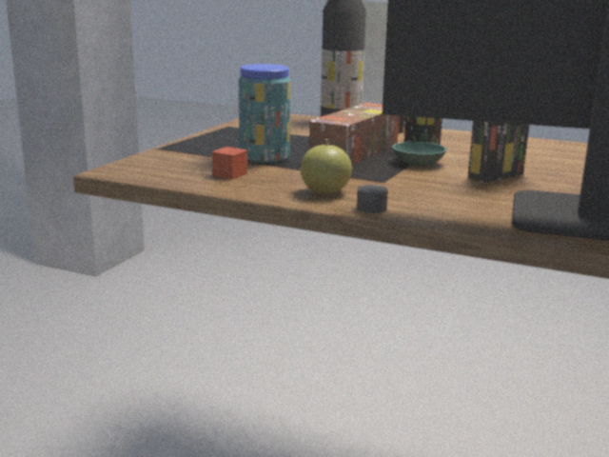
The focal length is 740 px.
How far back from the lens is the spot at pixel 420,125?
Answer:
1.28 m.
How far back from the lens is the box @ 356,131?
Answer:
1.22 m.
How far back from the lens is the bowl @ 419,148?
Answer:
1.28 m.
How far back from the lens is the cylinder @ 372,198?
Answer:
0.98 m.
